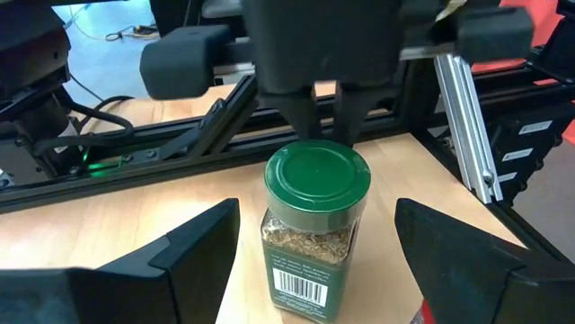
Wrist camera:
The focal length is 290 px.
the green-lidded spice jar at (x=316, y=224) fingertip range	4 mm
